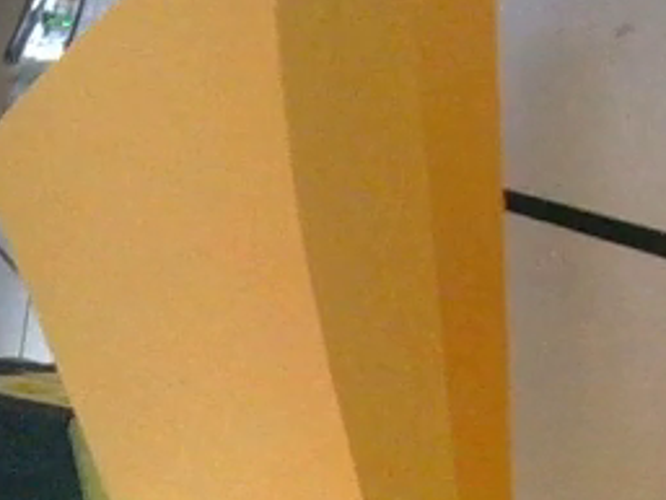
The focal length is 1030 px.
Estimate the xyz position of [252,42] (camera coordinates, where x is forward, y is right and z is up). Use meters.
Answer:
(0.101, -0.008, 0.020)

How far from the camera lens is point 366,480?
0.353 ft

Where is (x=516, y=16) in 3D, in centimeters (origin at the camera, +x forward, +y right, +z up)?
(18.9, 3.4, 4.3)

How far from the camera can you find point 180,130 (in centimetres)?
10.6

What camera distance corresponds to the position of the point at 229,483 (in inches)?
4.56

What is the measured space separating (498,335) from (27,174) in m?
0.09

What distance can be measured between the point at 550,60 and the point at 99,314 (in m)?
0.10

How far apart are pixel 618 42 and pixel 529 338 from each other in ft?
0.17

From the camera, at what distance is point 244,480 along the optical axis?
0.12m

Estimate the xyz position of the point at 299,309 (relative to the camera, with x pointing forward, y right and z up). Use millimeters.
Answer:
(105, -3, -6)

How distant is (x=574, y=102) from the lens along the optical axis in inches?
6.81

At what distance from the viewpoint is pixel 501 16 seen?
0.633ft

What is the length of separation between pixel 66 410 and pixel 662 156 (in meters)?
0.10

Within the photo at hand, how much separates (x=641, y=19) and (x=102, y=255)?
9.5cm

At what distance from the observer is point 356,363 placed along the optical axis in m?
0.11

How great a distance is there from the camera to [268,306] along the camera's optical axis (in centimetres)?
10.7

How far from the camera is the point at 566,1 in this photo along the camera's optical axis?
178 millimetres
